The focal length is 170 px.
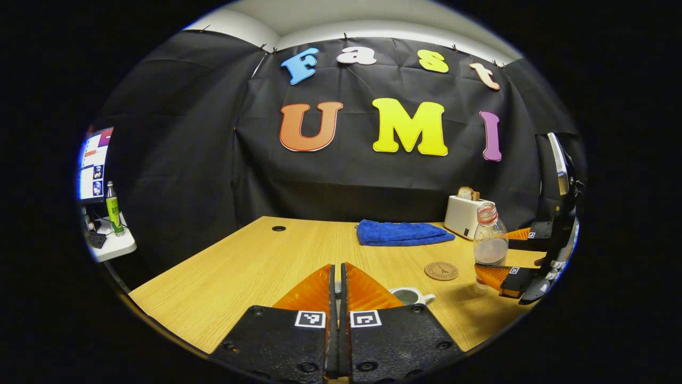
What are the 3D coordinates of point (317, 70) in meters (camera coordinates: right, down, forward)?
(-0.123, -0.811, 0.716)

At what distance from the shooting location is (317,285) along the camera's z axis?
4.28 inches

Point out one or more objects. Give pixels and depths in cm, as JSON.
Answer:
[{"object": "folded blue towel", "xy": [402, 233], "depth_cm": 51.7}, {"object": "white toaster", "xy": [464, 215], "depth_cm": 49.5}, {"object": "round coaster", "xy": [441, 270], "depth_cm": 31.2}]

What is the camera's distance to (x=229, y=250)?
358mm

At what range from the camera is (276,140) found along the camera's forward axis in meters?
0.750

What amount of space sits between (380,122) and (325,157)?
304 millimetres

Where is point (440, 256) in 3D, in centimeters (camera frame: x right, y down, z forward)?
(29.0, 19.6, 39.2)

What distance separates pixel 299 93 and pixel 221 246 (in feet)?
2.858

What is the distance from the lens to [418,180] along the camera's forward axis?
66.1 cm

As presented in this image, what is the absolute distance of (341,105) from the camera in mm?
715

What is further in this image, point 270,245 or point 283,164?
point 283,164

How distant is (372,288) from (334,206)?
2.077 ft

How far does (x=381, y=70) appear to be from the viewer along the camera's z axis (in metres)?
0.655

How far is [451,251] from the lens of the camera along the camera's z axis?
40.9cm

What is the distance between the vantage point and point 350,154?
2.313 ft

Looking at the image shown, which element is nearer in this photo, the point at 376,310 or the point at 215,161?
the point at 376,310

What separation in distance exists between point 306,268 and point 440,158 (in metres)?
0.700

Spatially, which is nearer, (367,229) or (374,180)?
(367,229)
